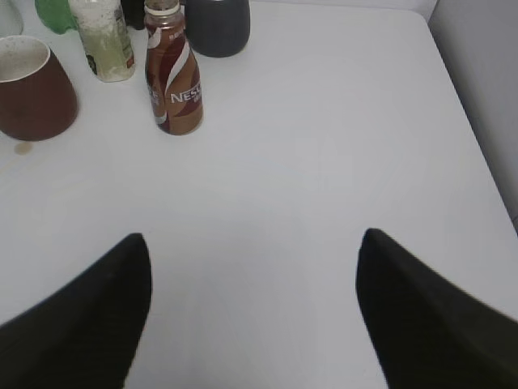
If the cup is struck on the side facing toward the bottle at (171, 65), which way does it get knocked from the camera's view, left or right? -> left
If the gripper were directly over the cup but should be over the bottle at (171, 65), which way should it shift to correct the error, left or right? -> right
